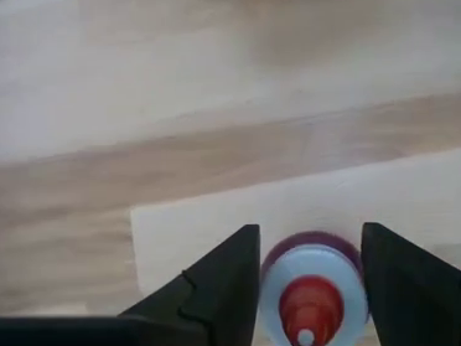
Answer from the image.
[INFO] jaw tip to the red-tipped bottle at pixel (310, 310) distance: 0.7 inches
